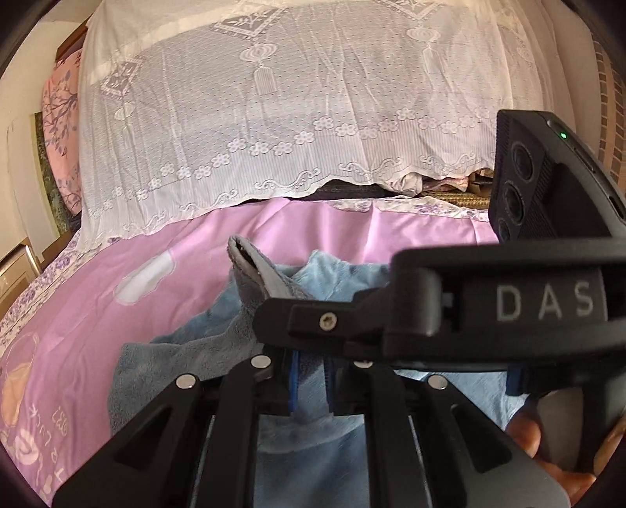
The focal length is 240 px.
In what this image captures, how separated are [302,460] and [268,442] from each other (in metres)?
0.03

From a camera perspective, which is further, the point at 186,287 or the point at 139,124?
the point at 139,124

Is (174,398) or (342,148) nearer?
(174,398)

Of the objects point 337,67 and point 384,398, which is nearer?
point 384,398

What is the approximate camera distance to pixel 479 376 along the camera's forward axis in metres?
0.17

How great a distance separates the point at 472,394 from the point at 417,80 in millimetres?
657

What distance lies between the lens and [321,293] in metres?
0.31

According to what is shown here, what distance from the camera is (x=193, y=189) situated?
0.59 metres

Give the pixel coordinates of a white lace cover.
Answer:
[294, 109]

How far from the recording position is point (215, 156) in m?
0.57

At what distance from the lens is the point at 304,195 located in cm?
63.0

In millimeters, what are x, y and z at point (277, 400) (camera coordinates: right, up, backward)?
(-11, -46, -67)

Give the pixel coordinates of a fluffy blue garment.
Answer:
(187,351)

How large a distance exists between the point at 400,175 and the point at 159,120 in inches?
27.25

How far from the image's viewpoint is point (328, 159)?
0.59 metres

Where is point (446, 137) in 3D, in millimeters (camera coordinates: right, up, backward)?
(351, 310, -500)

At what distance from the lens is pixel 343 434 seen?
0.490 feet

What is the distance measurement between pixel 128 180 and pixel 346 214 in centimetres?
65.5

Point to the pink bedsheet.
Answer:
(98, 312)

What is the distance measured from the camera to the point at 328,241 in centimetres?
43.1
